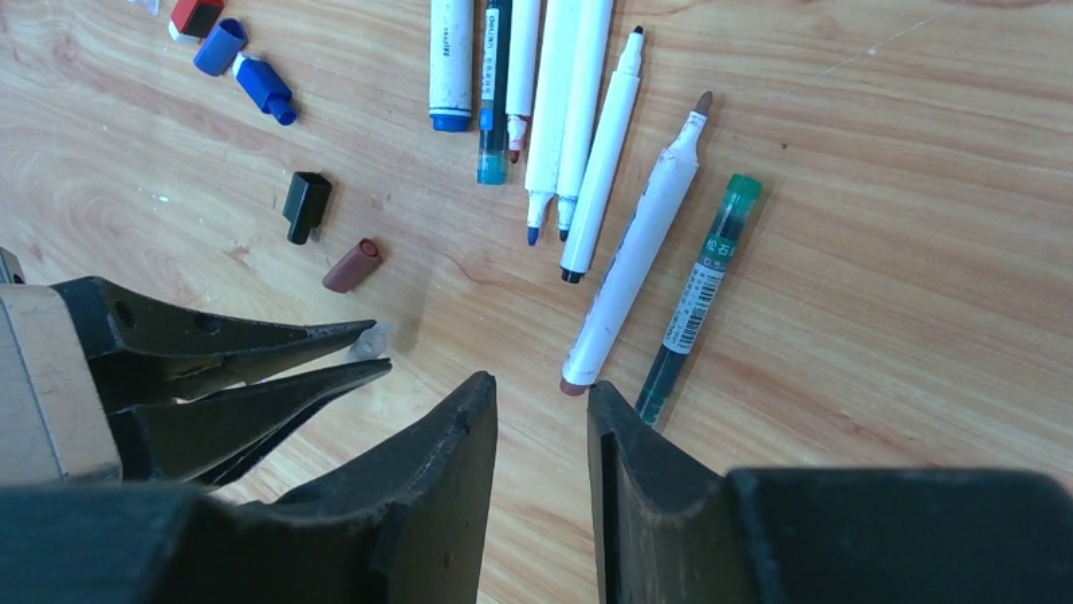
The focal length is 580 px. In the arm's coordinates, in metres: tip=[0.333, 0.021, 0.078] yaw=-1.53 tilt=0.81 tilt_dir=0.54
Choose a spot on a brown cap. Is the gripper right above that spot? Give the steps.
Brown cap: at (361, 261)
Where the gripper would land: (631, 338)
Gap right in the image ~ -0.125 m
Gap up in the image ~ 0.024 m
Image right, in the arm's axes = (cos(yaw), sin(yaw)) = (cos(-1.53), sin(-1.53)) = (0.041, -0.999)
Image up, in the arm's axes = (-sin(yaw), cos(yaw)) = (0.999, 0.041)
Move = gap right * image right + gap up * image up = -0.125 * (0.041, -0.999) + 0.024 * (0.999, 0.041) = (0.019, 0.126) m
Target = tip + move = (0.333, 0.021) + (0.019, 0.126) = (0.352, 0.147) m
Length of the move = sqrt(0.019**2 + 0.126**2) = 0.127 m
Lined up (within 0.02 m)? 0.127 >= 0.02, so no
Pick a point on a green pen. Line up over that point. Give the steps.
Green pen: at (745, 188)
Where the gripper would land: (631, 338)
Gap right in the image ~ 0.040 m
Gap up in the image ~ 0.050 m
Image right, in the arm's axes = (cos(yaw), sin(yaw)) = (cos(-1.53), sin(-1.53)) = (0.041, -0.999)
Image up, in the arm's axes = (-sin(yaw), cos(yaw)) = (0.999, 0.041)
Move = gap right * image right + gap up * image up = 0.040 * (0.041, -0.999) + 0.050 * (0.999, 0.041) = (0.052, -0.038) m
Target = tip + move = (0.333, 0.021) + (0.052, -0.038) = (0.385, -0.017) m
Length of the move = sqrt(0.052**2 + (-0.038)**2) = 0.064 m
Lined up to begin with (within 0.02 m)? 0.064 >= 0.02, so no
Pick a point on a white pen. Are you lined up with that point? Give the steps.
White pen: at (625, 74)
Where the gripper would land: (631, 338)
Gap right in the image ~ 0.002 m
Gap up in the image ~ 0.087 m
Image right, in the arm's axes = (cos(yaw), sin(yaw)) = (cos(-1.53), sin(-1.53)) = (0.041, -0.999)
Image up, in the arm's axes = (-sin(yaw), cos(yaw)) = (0.999, 0.041)
Move = gap right * image right + gap up * image up = 0.002 * (0.041, -0.999) + 0.087 * (0.999, 0.041) = (0.087, 0.002) m
Target = tip + move = (0.333, 0.021) + (0.087, 0.002) = (0.420, 0.023) m
Length of the move = sqrt(0.087**2 + 0.002**2) = 0.087 m
Lined up (within 0.02 m)? 0.087 >= 0.02, so no
